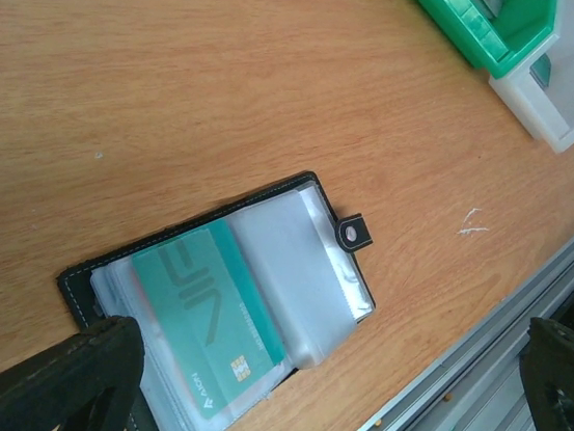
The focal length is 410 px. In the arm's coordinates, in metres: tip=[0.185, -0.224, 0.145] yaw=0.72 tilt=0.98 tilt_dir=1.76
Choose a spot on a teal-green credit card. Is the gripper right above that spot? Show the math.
Teal-green credit card: pixel (194, 277)
Spot straight below the gripper: (172, 338)
Gap right in the image ≈ 0.007 m
Gap up in the image ≈ 0.029 m
Image right, in the arm's axes = (cos(yaw), sin(yaw)) = (cos(0.72), sin(0.72)) = (0.752, 0.659)
Image up, in the arm's axes = (-sin(yaw), cos(yaw)) = (-0.659, 0.752)
Move = gap right × image right + gap up × image up = 0.007 × (0.752, 0.659) + 0.029 × (-0.659, 0.752) = (-0.014, 0.026) m
New position = tip + move = (0.185, -0.224) + (-0.014, 0.026) = (0.171, -0.198) m
Length of the move = √((-0.014)² + 0.026²) = 0.030 m
Lined up (within 0.02 m)? 0.030 ≥ 0.02, so no
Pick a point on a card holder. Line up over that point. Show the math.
Card holder: pixel (339, 237)
Spot straight below the gripper: (172, 338)
Gap right in the image ≈ 0.084 m
Gap up in the image ≈ 0.059 m
Image right, in the arm's axes = (cos(yaw), sin(yaw)) = (cos(0.72), sin(0.72)) = (0.752, 0.659)
Image up, in the arm's axes = (-sin(yaw), cos(yaw)) = (-0.659, 0.752)
Move = gap right × image right + gap up × image up = 0.084 × (0.752, 0.659) + 0.059 × (-0.659, 0.752) = (0.024, 0.100) m
New position = tip + move = (0.185, -0.224) + (0.024, 0.100) = (0.209, -0.124) m
Length of the move = √(0.024² + 0.100²) = 0.103 m
Lined up already (within 0.02 m)? 0.103 ≥ 0.02, so no
